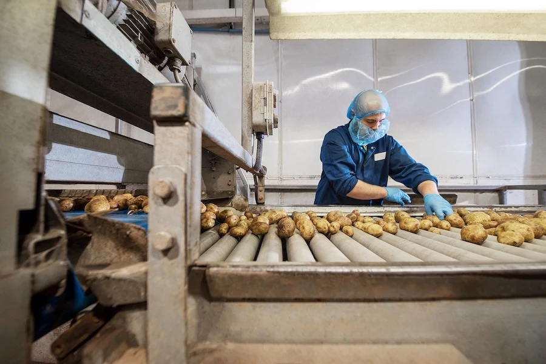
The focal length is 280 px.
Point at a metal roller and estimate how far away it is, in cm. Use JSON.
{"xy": [471, 247], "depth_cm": 79.3}
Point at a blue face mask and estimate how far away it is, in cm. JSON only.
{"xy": [366, 132], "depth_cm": 171.1}
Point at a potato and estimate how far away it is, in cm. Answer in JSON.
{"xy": [517, 229], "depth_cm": 85.0}
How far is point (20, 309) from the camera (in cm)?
50.9
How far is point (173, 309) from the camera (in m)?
0.562
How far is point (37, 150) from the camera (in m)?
0.550
